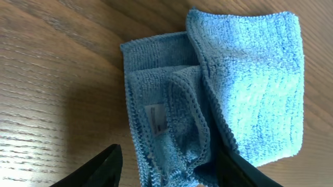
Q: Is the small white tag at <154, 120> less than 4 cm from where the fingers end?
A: yes
